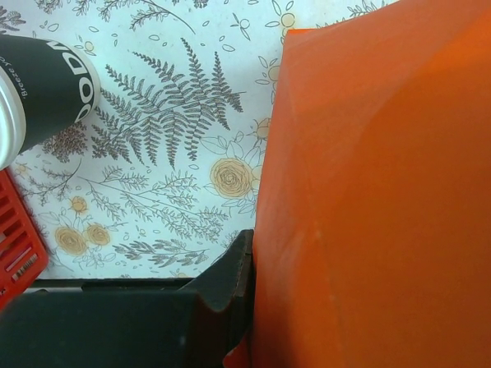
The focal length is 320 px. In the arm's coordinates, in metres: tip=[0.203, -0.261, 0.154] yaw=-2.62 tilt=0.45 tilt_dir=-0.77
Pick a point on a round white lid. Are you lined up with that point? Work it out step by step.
Round white lid: at (11, 123)
Where the gripper would land: (278, 151)
Error right in the picture ≈ -0.145 m
Error up in the picture ≈ 0.042 m
Picture right, in the arm's axes = (cos(yaw), sin(yaw)) = (cos(-2.62), sin(-2.62)) = (-0.867, -0.498)
Picture up, in the arm's axes = (-sin(yaw), cos(yaw)) = (0.498, -0.867)
Move = error right × picture right + error up × picture up = -0.145 × (-0.867, -0.498) + 0.042 × (0.498, -0.867) = (0.147, 0.036) m
Target = tip + move = (0.203, -0.261) + (0.147, 0.036) = (0.350, -0.225) m
Length of the move = √(0.147² + 0.036²) = 0.151 m
Lined up (within 0.02 m)? 0.151 ≥ 0.02, so no
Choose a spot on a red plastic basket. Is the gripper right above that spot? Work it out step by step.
Red plastic basket: at (25, 258)
Where the gripper would land: (278, 151)
Error right in the picture ≈ -0.266 m
Error up in the picture ≈ -0.123 m
Picture right, in the arm's axes = (cos(yaw), sin(yaw)) = (cos(-2.62), sin(-2.62)) = (-0.867, -0.498)
Picture up, in the arm's axes = (-sin(yaw), cos(yaw)) = (0.498, -0.867)
Move = error right × picture right + error up × picture up = -0.266 × (-0.867, -0.498) + (-0.123) × (0.498, -0.867) = (0.169, 0.239) m
Target = tip + move = (0.203, -0.261) + (0.169, 0.239) = (0.372, -0.022) m
Length of the move = √(0.169² + 0.239²) = 0.293 m
Lined up (within 0.02 m)? 0.293 ≥ 0.02, so no
